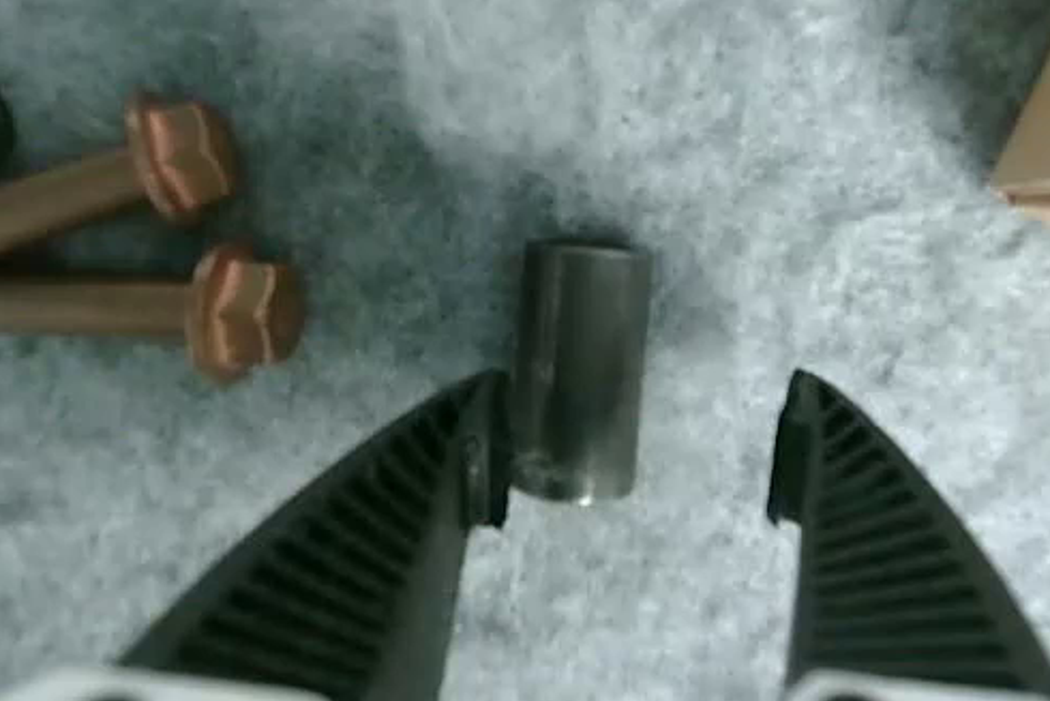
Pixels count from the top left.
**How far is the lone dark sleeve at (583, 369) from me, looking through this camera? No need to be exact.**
13 cm

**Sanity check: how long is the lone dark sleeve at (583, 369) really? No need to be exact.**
3 cm

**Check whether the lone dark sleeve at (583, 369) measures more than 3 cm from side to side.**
no

